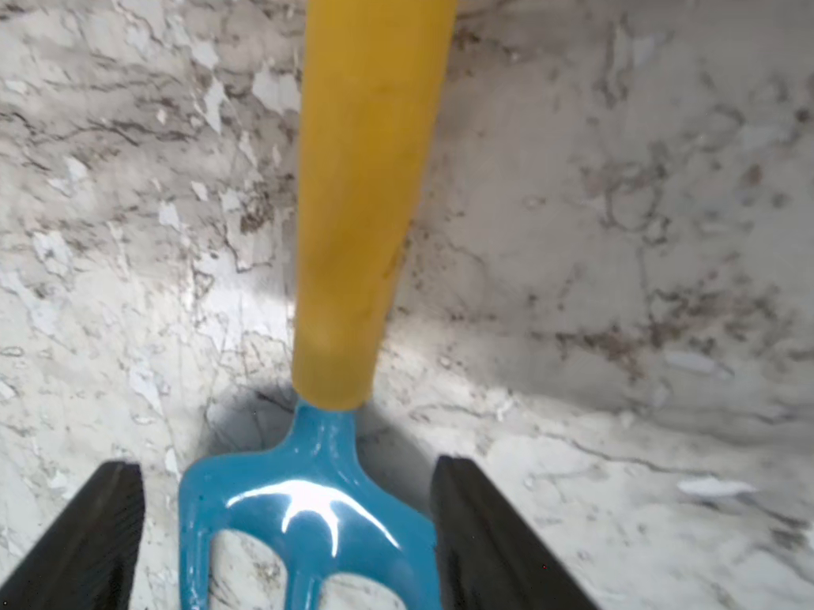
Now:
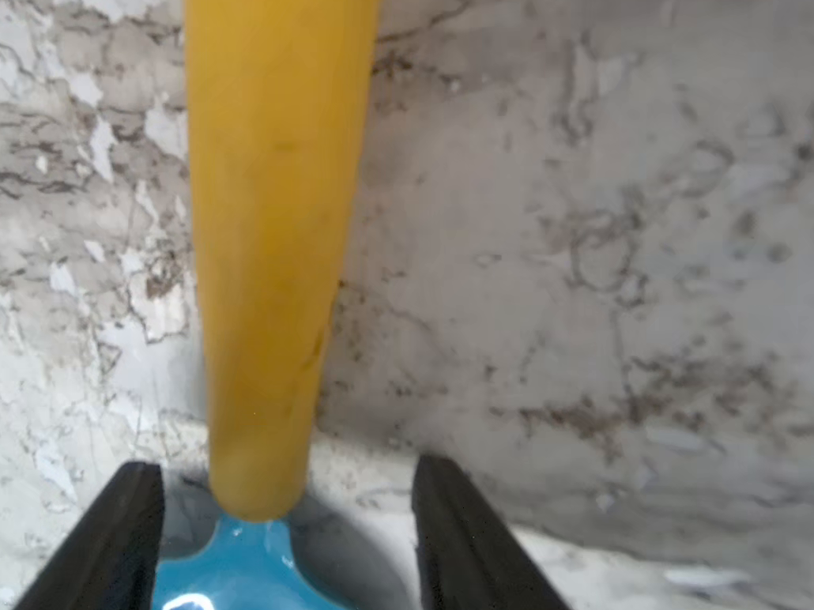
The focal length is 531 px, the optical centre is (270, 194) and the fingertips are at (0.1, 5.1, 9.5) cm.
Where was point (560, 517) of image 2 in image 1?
[588, 432]
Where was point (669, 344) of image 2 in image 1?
[687, 277]
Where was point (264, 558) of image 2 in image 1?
[326, 465]
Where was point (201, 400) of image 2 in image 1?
[280, 323]
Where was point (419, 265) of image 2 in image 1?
[476, 207]
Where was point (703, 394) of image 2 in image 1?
[715, 322]
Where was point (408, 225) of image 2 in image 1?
[469, 172]
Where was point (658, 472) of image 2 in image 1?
[675, 392]
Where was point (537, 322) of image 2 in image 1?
[574, 257]
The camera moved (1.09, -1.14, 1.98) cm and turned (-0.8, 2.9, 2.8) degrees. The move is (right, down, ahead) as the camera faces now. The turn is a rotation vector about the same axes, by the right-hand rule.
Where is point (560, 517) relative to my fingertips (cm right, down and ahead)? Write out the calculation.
In image 1: (588, 432)
Lens distortion: small
Without the rotation = (588, 432) rotated by (0.8, -2.9, -2.8) degrees = (561, 402)
Disparity in y = 402 - 517 = -115 px
Pixels from centre = 402 - 194 = 208 px
Depth = (focal length · move down - pixels from centre · move ahead) / disparity = (531 · (-1.14) - 208 · 1.98) / (-115) = (-605.34 - 411.84) / (-115) = -1017.18 / (-115) = 8.8 cm
Right of the camera ≈ 4.8 cm
Down from the camera ≈ 5.1 cm
From the fingertips = (right, down, depth) - fingertips = (4.8, 5.1, 8.8) - (0.1, 5.1, 9.5) = (4.7, 0.0, -0.7) cm
Between the fingers? maybe
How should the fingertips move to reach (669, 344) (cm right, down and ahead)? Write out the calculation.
In image 1: (687, 277)
Lens distortion: small
Without the rotation = (687, 277) rotated by (0.8, -2.9, -2.8) degrees = (648, 247)
Disparity in y = 247 - 344 = -97 px
Pixels from centre = 247 - 194 = 53 px
Depth = (focal length · move down - pixels from centre · move ahead) / disparity = (531 · (-1.14) - 53 · 1.98) / (-97) = (-605.34 - 104.94) / (-97) = -710.28 / (-97) = 7.3 cm
Right of the camera ≈ 5.5 cm
Down from the camera ≈ 1.9 cm
From the fingertips = (right, down, depth) - fingertips = (5.5, 1.9, 7.3) - (0.1, 5.1, 9.5) = (5.4, -3.2, -2.2) cm
Between the fingers? no
